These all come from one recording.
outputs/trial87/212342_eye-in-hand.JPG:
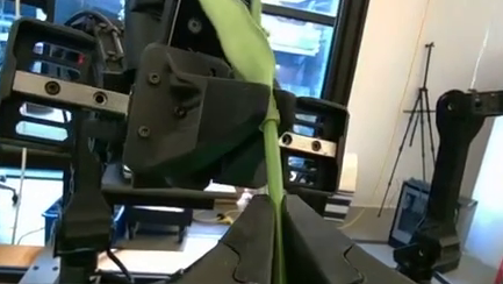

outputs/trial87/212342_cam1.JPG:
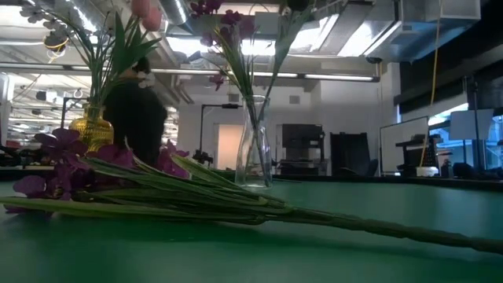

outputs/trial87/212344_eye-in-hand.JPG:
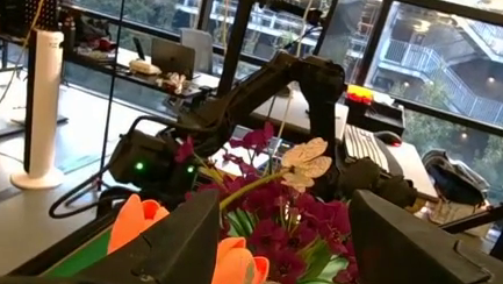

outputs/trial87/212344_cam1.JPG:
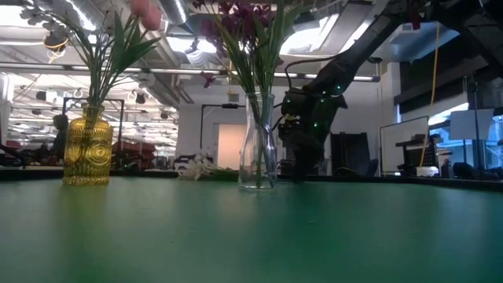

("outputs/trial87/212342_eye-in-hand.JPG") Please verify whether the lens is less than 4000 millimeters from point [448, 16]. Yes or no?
Yes
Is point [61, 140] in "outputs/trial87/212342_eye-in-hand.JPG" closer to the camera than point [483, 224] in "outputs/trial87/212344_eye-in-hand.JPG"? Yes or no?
Yes
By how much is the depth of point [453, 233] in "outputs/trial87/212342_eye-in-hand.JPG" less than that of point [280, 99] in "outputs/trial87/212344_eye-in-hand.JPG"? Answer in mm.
733 millimeters
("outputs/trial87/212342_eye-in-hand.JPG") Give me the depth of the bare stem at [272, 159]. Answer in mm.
Approx. 121 millimeters
